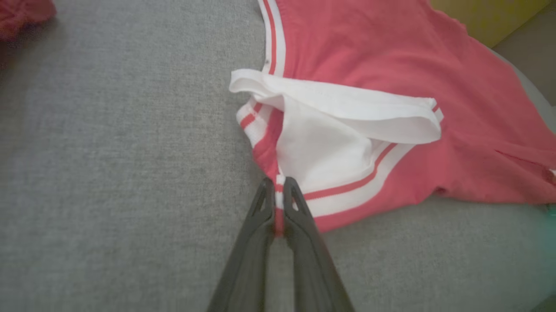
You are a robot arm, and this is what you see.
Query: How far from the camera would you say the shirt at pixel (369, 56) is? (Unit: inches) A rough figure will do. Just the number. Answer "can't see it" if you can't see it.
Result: 7
